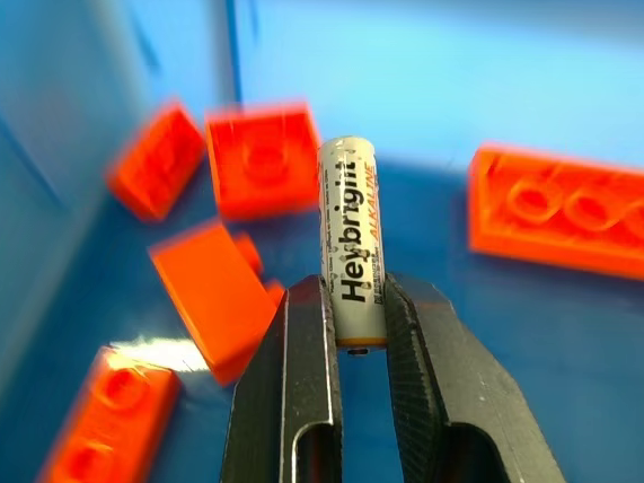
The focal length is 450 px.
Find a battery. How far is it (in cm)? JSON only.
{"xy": [351, 233], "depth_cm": 10.1}
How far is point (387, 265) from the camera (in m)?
0.13
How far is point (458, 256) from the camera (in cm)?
12.9
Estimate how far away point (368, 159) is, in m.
0.11
